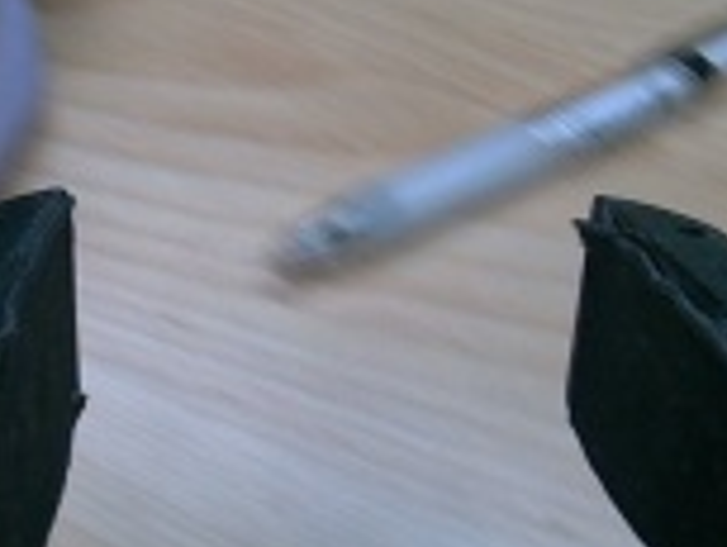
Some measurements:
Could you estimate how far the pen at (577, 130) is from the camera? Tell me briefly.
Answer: Approximately 20 cm.
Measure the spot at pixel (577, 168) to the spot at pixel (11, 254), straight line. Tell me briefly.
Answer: My estimate is 14 cm.
